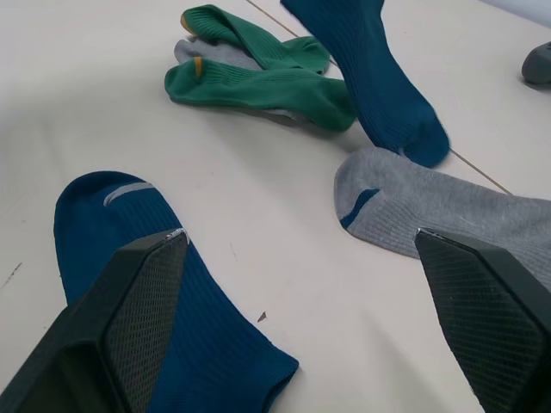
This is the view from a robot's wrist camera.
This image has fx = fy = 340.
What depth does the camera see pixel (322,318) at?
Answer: 187 mm
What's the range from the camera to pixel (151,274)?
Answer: 77 mm
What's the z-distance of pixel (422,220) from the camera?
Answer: 226 mm
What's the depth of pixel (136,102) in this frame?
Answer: 316 mm
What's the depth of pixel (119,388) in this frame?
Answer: 61 mm
